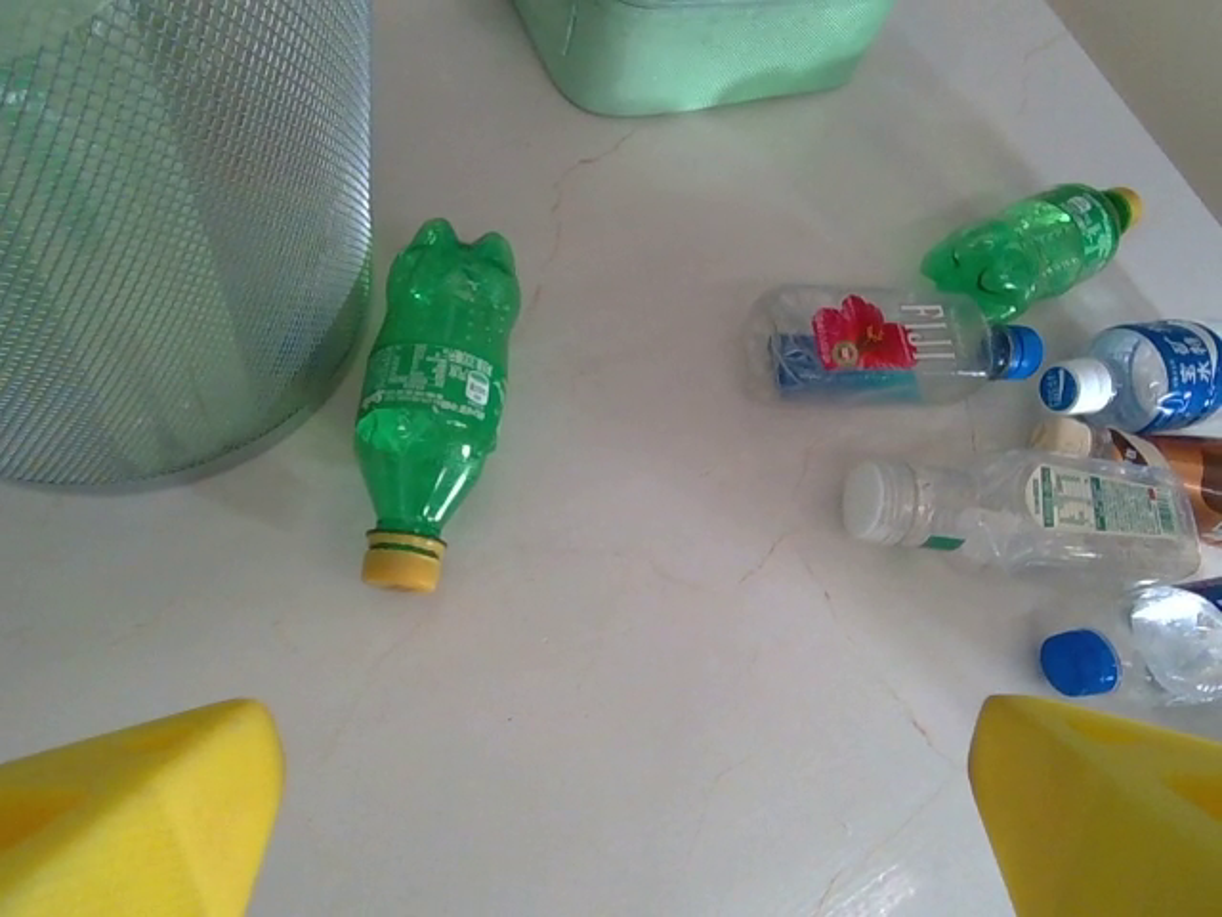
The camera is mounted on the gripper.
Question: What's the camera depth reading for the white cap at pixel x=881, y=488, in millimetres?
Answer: 351

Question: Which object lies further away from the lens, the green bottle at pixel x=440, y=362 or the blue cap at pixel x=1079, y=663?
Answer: blue cap

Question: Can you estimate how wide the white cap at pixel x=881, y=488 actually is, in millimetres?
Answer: 36

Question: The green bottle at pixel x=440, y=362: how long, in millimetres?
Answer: 153

